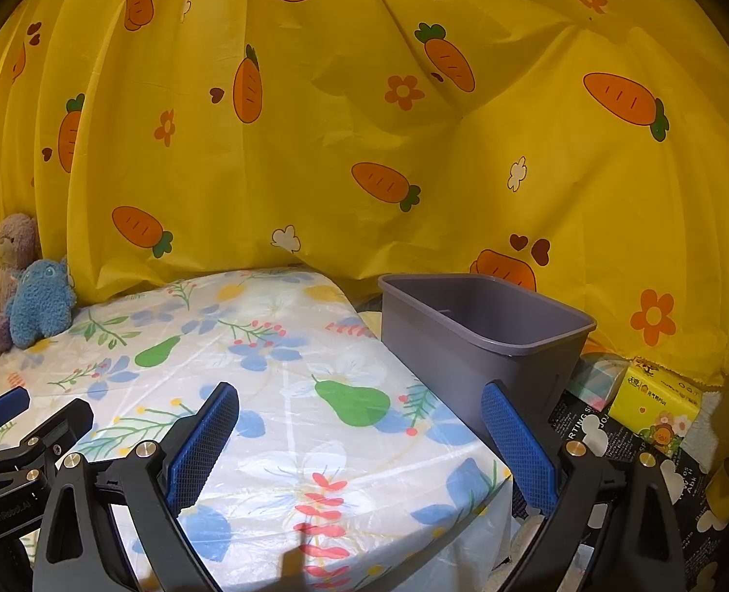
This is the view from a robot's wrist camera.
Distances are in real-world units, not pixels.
Euclidean the spot at (188, 336)–the spot at (370, 297)	44.8 cm
camera range to the spot at (582, 191)	37.7 cm
the spot at (465, 187) / the spot at (582, 191) distance	28.4 cm
the spot at (188, 336) camera distance	39.7 cm
distance the spot at (550, 280) to the spot at (267, 412)	51.1 cm
depth of the spot at (465, 187)	61.9 cm
the spot at (370, 297) z distance from camera	74.2 cm
the spot at (550, 280) camera depth	48.1 cm
